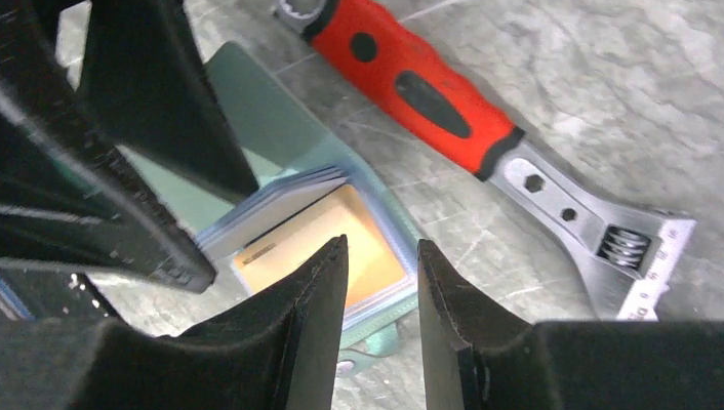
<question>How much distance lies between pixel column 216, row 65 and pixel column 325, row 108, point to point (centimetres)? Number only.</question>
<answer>5.5</answer>
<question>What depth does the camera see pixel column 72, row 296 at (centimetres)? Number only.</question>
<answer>32.6</answer>
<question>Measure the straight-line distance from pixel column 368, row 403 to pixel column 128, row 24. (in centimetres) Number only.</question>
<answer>22.8</answer>
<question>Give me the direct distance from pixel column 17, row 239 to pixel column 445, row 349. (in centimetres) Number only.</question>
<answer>13.9</answer>
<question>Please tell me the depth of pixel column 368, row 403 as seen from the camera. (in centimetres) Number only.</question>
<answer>26.8</answer>
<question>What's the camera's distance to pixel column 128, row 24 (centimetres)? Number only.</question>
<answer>15.8</answer>
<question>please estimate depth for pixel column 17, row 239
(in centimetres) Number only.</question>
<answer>14.2</answer>
